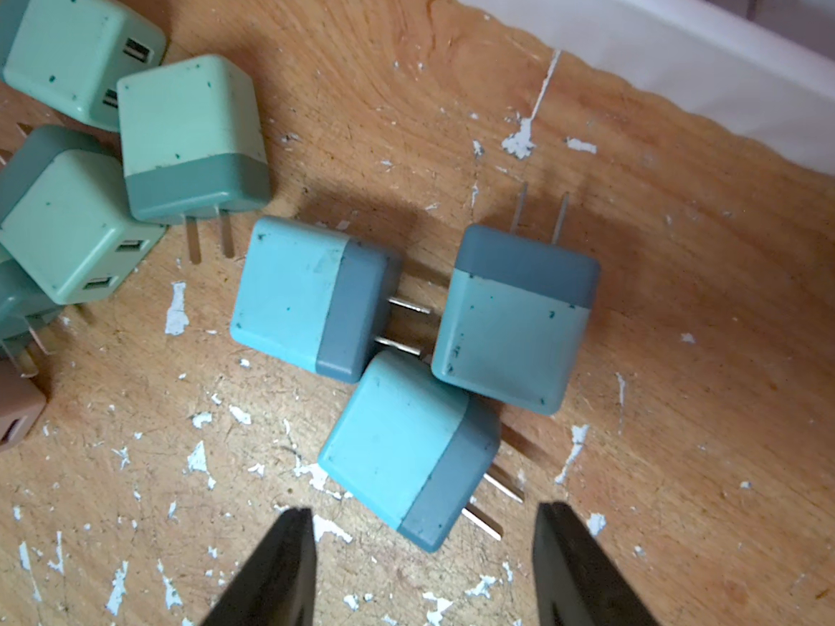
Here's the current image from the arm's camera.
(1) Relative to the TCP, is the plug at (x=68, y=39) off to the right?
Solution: No.
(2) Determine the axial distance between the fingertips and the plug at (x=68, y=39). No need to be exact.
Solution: Approx. 4 in.
